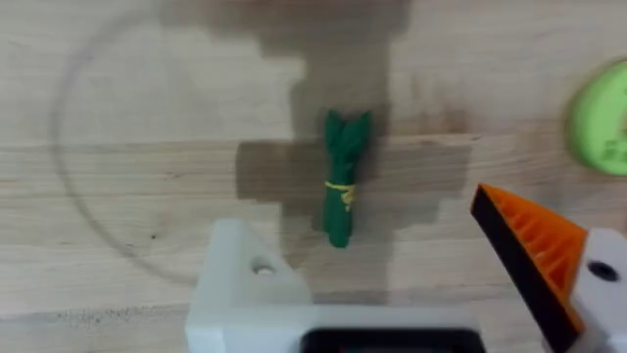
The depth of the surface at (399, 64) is 26 cm.
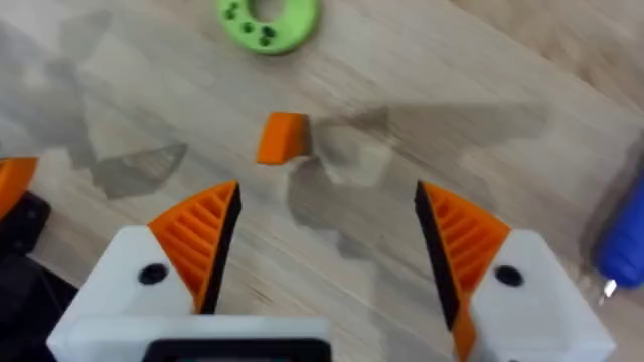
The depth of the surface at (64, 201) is 39 cm.
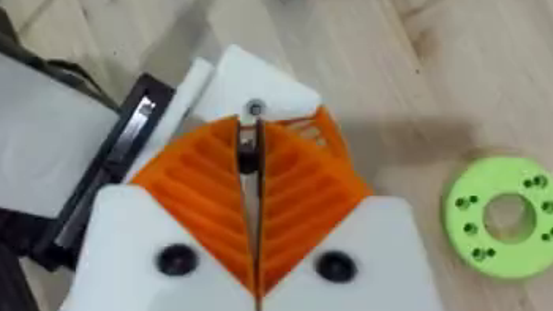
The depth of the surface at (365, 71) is 45 cm.
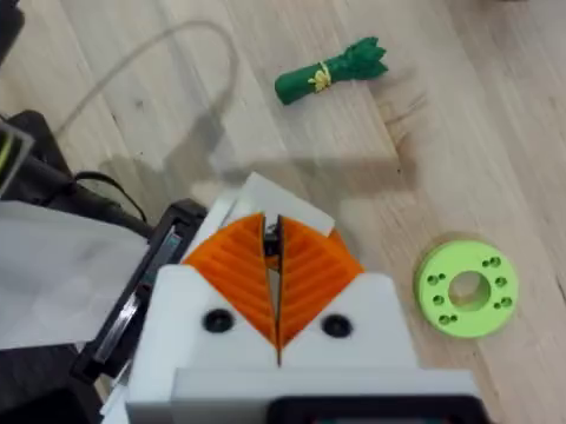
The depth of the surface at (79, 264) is 18 cm.
